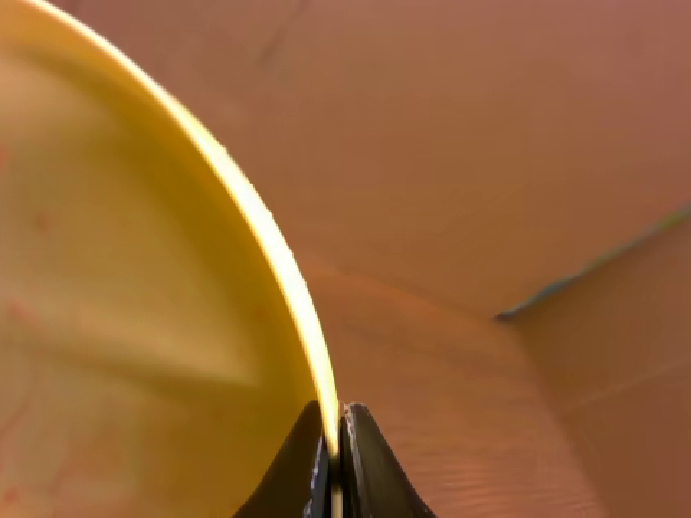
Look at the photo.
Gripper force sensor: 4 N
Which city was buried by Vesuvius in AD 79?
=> Pompeii was buried when Vesuvius erupted in AD 79.
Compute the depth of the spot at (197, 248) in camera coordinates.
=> About 115 millimeters.
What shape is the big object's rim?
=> The rim is a smooth curve, like part of a circle.
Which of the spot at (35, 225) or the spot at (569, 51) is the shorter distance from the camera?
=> The spot at (35, 225).
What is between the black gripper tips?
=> The edge of the yellow object is between the gripper tips.
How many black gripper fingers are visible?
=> Two black gripper fingers are visible.
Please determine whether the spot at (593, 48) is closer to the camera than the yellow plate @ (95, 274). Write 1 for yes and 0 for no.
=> 0
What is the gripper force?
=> 4 N
